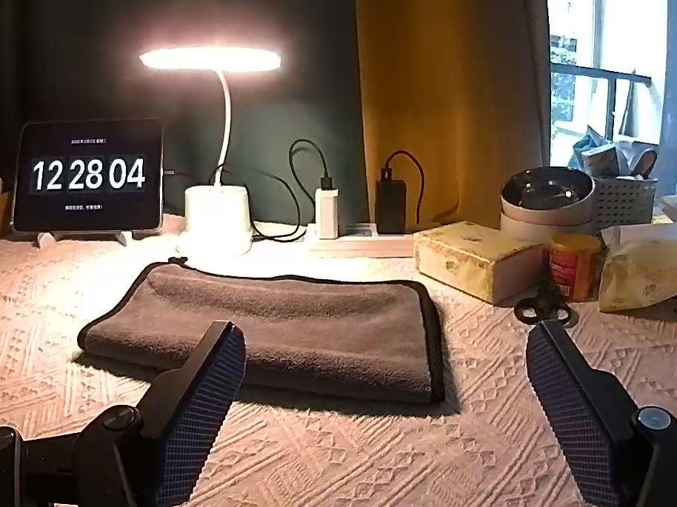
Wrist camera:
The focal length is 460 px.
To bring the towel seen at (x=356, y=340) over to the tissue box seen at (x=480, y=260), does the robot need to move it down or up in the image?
up
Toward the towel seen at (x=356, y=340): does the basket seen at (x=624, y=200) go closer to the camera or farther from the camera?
closer
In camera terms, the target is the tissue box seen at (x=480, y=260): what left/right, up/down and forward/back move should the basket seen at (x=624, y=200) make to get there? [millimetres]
215 to the left, 62 down, 81 back
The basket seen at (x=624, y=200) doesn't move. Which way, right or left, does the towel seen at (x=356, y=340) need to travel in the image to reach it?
right
